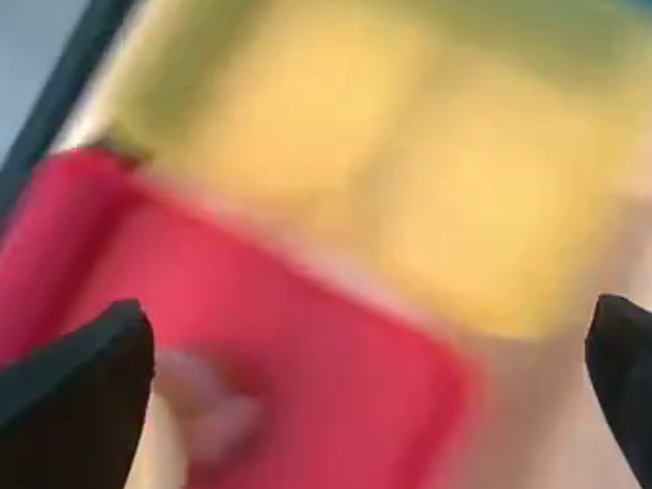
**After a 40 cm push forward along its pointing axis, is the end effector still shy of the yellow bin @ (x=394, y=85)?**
no

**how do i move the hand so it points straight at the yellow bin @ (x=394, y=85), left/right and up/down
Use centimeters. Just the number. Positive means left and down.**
[-2.9, -1.5]

